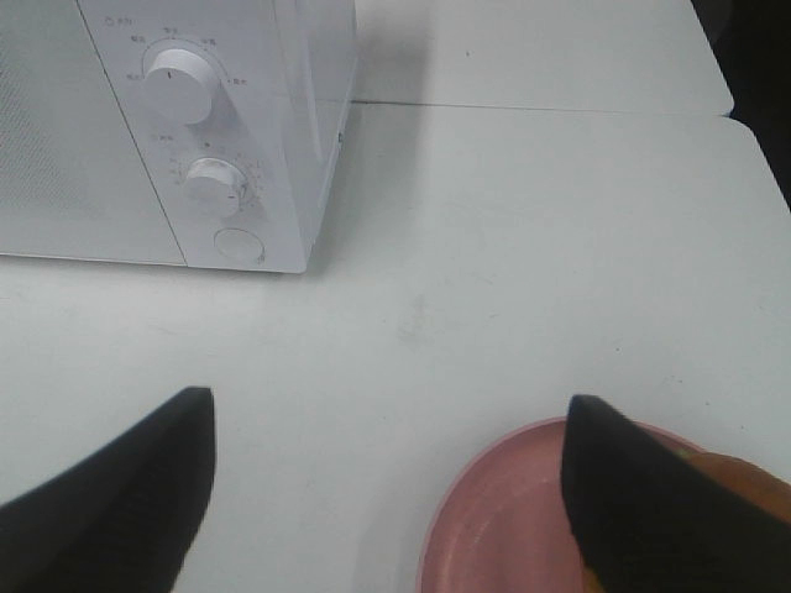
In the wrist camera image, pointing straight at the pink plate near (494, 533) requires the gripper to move down.
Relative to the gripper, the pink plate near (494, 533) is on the right.
